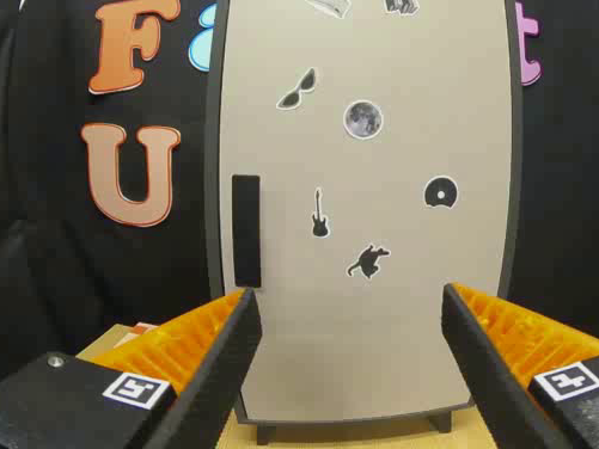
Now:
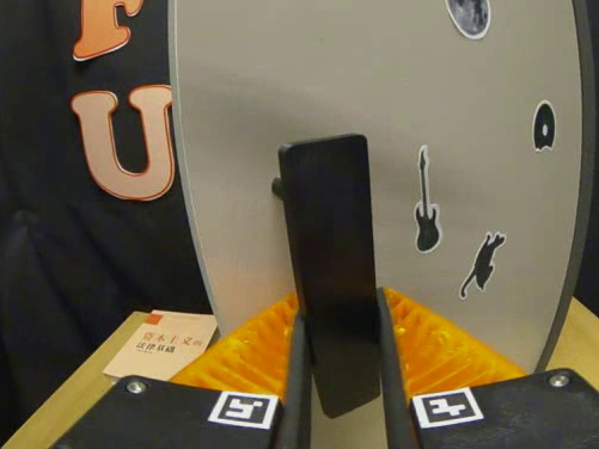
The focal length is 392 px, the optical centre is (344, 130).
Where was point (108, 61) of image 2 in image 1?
[120, 98]
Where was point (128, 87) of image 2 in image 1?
[137, 125]
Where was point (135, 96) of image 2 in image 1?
[143, 133]
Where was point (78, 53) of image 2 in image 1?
[93, 86]
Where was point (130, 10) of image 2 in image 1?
[146, 54]
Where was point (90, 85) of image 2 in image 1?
[101, 117]
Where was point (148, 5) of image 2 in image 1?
[163, 53]
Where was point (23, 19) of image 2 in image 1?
[46, 42]
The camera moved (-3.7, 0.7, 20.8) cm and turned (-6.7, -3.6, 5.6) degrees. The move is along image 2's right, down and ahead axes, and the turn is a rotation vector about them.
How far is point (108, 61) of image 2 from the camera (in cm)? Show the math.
Match in image 1: (120, 98)
Lens distortion: too large to triangulate
Estimated depth ~ 76.3 cm
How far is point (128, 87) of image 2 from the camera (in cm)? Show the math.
Match in image 1: (137, 125)
Lens distortion: too large to triangulate
Estimated depth ~ 76.4 cm
